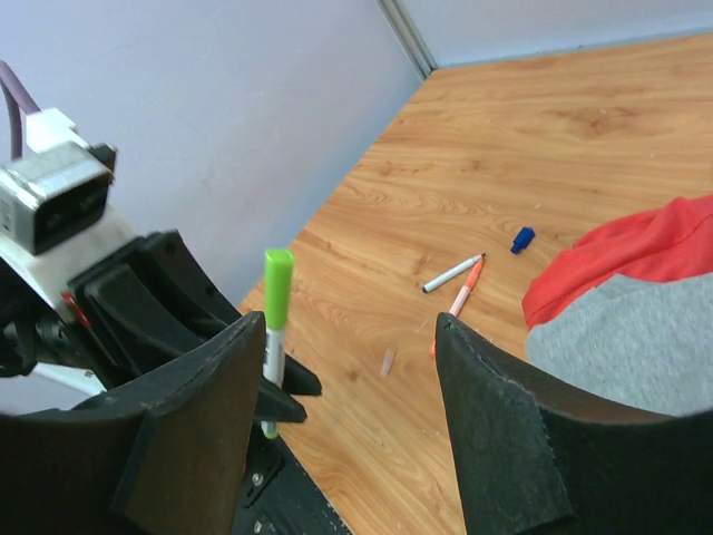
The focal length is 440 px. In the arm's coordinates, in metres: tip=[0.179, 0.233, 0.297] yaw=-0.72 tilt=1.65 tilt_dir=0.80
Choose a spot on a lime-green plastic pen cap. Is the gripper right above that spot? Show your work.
Lime-green plastic pen cap: pixel (279, 259)
Where the gripper would land: (561, 525)
Error right in the image ≈ -0.021 m
Error up in the image ≈ 0.035 m
Image right, in the arm's axes = (cos(yaw), sin(yaw)) = (cos(-0.72), sin(-0.72)) = (0.752, -0.659)
Image up, in the arm's axes = (-sin(yaw), cos(yaw)) = (0.659, 0.752)
Move = error right × image right + error up × image up = -0.021 × (0.752, -0.659) + 0.035 × (0.659, 0.752) = (0.007, 0.040) m
Target = tip + move = (0.179, 0.233) + (0.007, 0.040) = (0.186, 0.273) m
Distance to move = √(0.007² + 0.040²) = 0.041 m
Lined up (within 0.02 m)? 0.041 ≥ 0.02, so no
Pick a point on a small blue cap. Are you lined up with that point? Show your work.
Small blue cap: pixel (526, 234)
Where the gripper would land: (561, 525)
Error right in the image ≈ 0.058 m (measured in the arm's xy plane; from this camera angle, the point appears left of the landing spot)
Error up in the image ≈ 0.282 m
Image right, in the arm's axes = (cos(yaw), sin(yaw)) = (cos(-0.72), sin(-0.72)) = (0.752, -0.659)
Image up, in the arm's axes = (-sin(yaw), cos(yaw)) = (0.659, 0.752)
Move = error right × image right + error up × image up = 0.058 × (0.752, -0.659) + 0.282 × (0.659, 0.752) = (0.229, 0.174) m
Target = tip + move = (0.179, 0.233) + (0.229, 0.174) = (0.408, 0.407) m
Distance to move = √(0.229² + 0.174²) = 0.288 m
Lined up (within 0.02 m)? 0.288 ≥ 0.02, so no
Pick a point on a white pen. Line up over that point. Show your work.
White pen: pixel (457, 270)
Where the gripper would land: (561, 525)
Error right in the image ≈ -0.030 m
Error up in the image ≈ 0.278 m
Image right, in the arm's axes = (cos(yaw), sin(yaw)) = (cos(-0.72), sin(-0.72)) = (0.752, -0.659)
Image up, in the arm's axes = (-sin(yaw), cos(yaw)) = (0.659, 0.752)
Move = error right × image right + error up × image up = -0.030 × (0.752, -0.659) + 0.278 × (0.659, 0.752) = (0.161, 0.229) m
Target = tip + move = (0.179, 0.233) + (0.161, 0.229) = (0.340, 0.462) m
Distance to move = √(0.161² + 0.229²) = 0.280 m
Lined up to begin with (within 0.02 m)? 0.280 ≥ 0.02, so no
